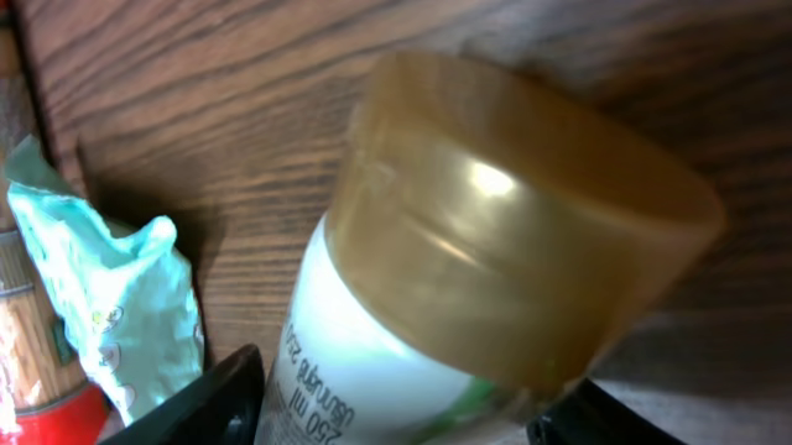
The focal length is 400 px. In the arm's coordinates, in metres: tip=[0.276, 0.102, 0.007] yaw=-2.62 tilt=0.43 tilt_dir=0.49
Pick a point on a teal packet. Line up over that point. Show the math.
Teal packet: pixel (114, 270)
Where the gripper would land: (421, 320)
Error right in the image ≈ -0.090 m
Error up in the image ≈ 0.008 m
Image right, in the arm's axes = (cos(yaw), sin(yaw)) = (cos(-2.62), sin(-2.62)) = (-0.867, -0.498)
Image up, in the arm's axes = (-sin(yaw), cos(yaw)) = (0.498, -0.867)
Move = error right × image right + error up × image up = -0.090 × (-0.867, -0.498) + 0.008 × (0.498, -0.867) = (0.082, 0.038) m
New position = tip + move = (0.276, 0.102) + (0.082, 0.038) = (0.358, 0.140) m
Distance to move = √(0.082² + 0.038²) = 0.090 m
Already lined up (within 0.02 m)? 0.090 ≥ 0.02, so no
